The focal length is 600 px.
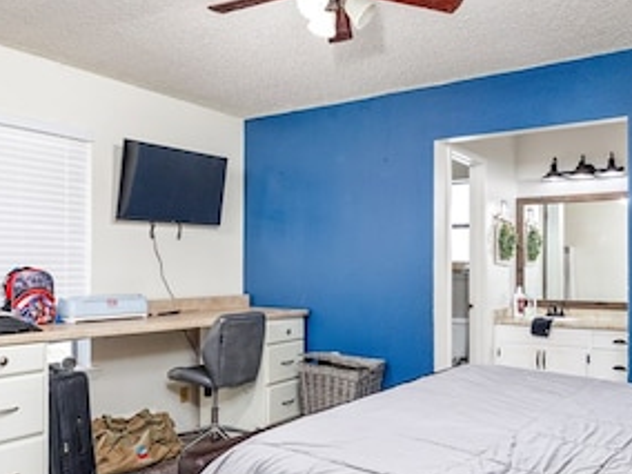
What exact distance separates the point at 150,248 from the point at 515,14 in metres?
2.75

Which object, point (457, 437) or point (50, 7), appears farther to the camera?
point (50, 7)

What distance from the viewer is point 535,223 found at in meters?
4.77

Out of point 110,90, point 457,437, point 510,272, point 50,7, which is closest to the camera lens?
point 457,437

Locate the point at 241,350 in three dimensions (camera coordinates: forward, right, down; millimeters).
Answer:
(3742, -447, 709)

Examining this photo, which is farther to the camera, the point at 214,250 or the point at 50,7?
the point at 214,250

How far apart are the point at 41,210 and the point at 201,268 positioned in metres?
1.25

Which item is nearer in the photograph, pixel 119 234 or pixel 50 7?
pixel 50 7

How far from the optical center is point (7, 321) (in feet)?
9.46

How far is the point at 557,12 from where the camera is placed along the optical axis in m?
2.81

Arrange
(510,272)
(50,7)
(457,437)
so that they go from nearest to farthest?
(457,437) < (50,7) < (510,272)

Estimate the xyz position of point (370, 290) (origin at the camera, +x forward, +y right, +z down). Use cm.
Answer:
(426, 40, 39)

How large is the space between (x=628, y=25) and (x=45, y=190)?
3321 millimetres

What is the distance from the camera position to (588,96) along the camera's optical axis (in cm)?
337

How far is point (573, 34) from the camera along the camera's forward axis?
3067mm

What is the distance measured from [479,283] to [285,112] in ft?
6.49

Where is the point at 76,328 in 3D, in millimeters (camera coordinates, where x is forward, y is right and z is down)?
(3278, -1249, 491)

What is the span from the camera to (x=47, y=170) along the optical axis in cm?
374

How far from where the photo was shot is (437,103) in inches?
157

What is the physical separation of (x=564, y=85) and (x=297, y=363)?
257 centimetres

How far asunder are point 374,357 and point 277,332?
714 millimetres

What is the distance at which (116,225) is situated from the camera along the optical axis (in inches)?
161

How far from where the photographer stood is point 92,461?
323 centimetres
